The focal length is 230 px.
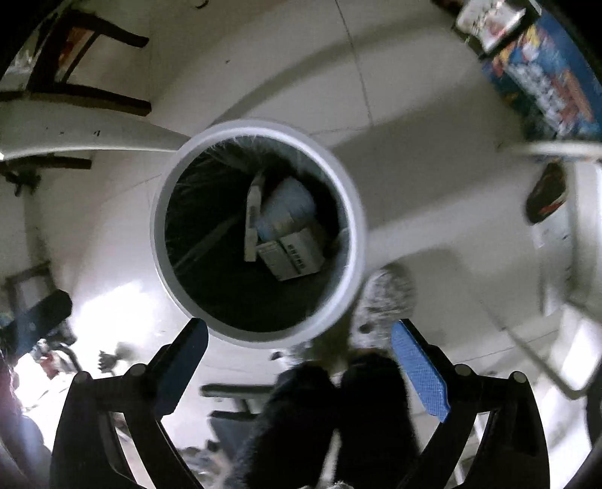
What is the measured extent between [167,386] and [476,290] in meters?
0.609

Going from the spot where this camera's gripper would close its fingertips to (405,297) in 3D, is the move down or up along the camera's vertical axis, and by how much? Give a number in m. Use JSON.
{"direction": "down", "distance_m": 0.060}

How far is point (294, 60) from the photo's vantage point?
391 millimetres

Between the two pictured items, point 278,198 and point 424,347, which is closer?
point 424,347

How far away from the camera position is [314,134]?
0.431m

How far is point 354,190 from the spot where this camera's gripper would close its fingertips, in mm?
114

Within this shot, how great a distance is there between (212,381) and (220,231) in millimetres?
574

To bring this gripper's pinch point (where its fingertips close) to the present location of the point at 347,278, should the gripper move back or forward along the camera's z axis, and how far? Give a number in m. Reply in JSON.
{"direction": "forward", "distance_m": 0.079}

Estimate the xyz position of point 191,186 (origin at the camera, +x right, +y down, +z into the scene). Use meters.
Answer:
(-0.135, -0.084, 0.263)

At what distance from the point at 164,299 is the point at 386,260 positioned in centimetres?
61.7

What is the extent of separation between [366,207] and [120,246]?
74.3 centimetres

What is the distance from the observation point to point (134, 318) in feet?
2.199

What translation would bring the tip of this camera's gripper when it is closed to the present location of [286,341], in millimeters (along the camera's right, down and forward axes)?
(-15, 58, 110)

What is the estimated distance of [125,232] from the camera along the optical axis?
23.13 inches

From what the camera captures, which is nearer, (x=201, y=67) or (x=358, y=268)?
(x=358, y=268)

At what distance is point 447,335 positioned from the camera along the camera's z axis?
1.570 feet

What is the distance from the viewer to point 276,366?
1.908ft

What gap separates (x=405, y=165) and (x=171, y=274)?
1.489ft

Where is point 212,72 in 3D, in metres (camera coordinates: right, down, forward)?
(-0.218, -0.459, 0.424)

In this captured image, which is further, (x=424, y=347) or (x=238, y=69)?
(x=238, y=69)

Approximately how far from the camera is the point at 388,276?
0.471m

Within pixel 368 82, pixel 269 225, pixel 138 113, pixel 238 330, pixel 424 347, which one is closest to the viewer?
pixel 424 347

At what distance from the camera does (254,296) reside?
0.325 m

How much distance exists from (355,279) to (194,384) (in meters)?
0.774

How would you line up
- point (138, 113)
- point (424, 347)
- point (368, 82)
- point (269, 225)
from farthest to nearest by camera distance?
1. point (138, 113)
2. point (368, 82)
3. point (269, 225)
4. point (424, 347)

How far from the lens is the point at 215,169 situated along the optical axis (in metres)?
0.266

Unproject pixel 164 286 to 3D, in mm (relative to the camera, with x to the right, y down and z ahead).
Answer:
(-167, 41, 255)
